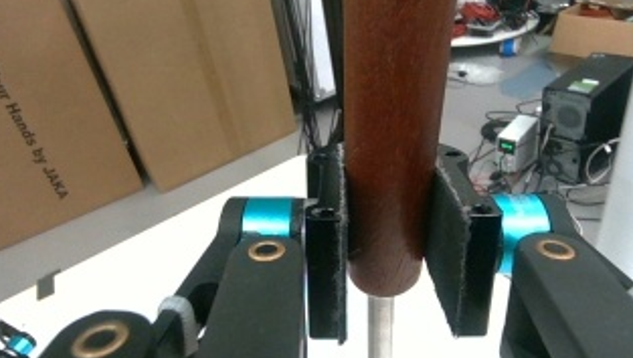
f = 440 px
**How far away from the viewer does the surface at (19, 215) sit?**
1.79 metres

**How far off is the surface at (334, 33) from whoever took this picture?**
1.40 metres

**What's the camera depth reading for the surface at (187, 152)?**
1.97 metres

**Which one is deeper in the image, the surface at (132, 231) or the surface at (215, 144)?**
The surface at (215, 144)

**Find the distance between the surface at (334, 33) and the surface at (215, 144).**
0.87 metres

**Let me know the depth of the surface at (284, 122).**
2.19 metres

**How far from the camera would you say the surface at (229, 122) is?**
2.02 metres

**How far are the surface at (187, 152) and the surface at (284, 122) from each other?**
0.49 metres

